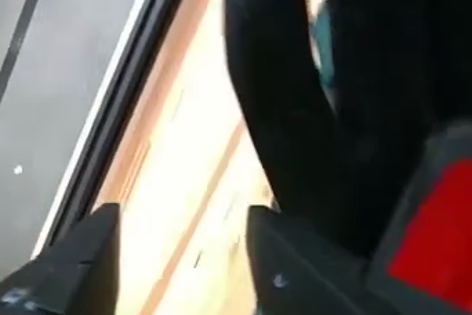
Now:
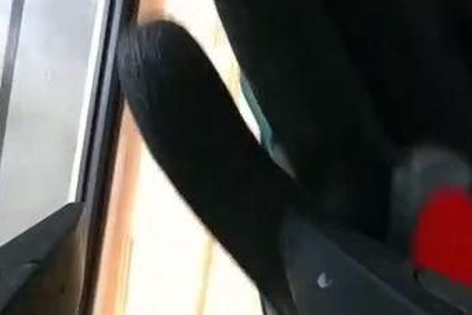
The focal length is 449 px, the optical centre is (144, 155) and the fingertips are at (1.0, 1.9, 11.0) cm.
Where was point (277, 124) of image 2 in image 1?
[339, 66]
